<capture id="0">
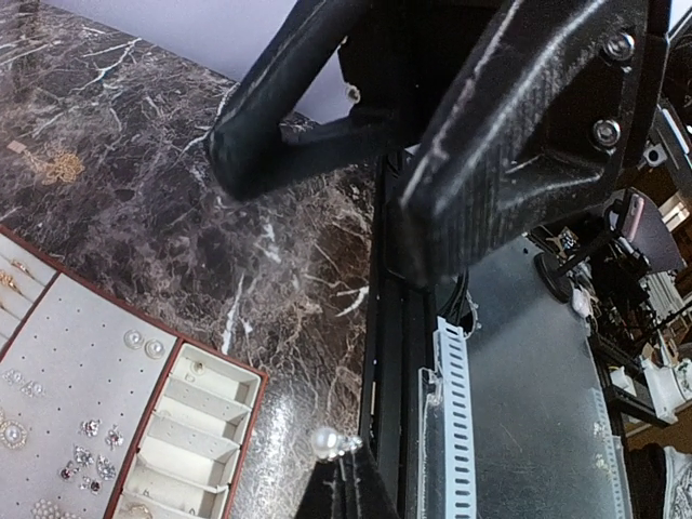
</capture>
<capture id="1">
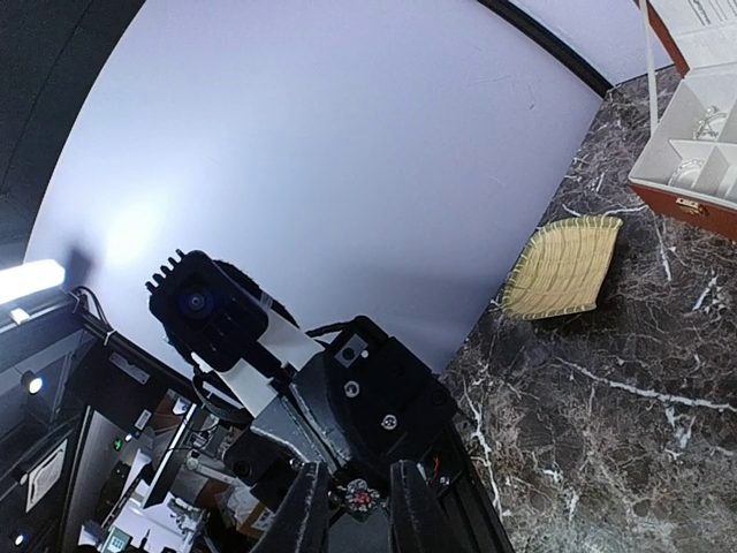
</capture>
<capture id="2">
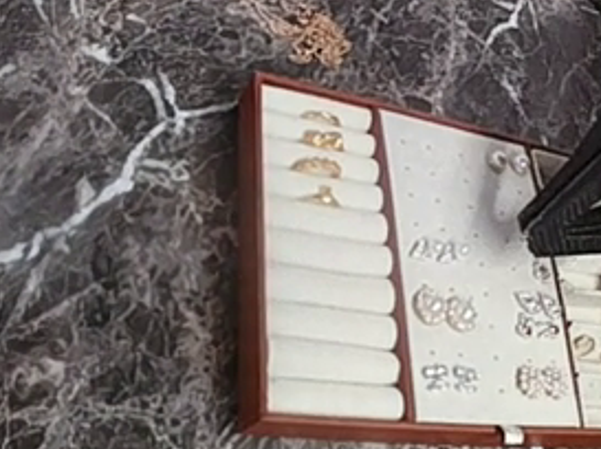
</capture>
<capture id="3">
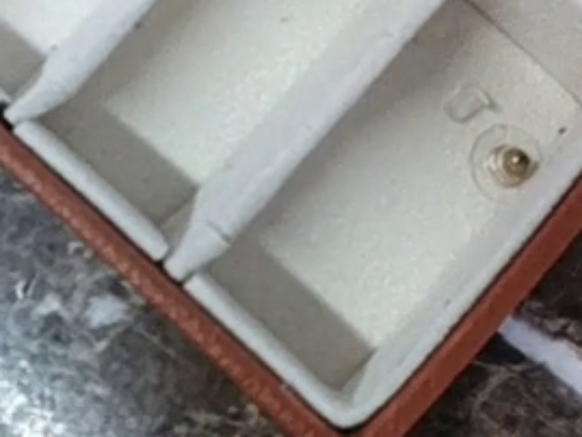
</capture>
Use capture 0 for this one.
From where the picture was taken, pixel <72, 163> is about 0.257 m away.
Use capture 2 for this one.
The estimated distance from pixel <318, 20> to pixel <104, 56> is 0.123 m.
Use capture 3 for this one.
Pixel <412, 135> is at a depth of 0.094 m.
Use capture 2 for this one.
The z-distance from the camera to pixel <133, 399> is 0.264 m.
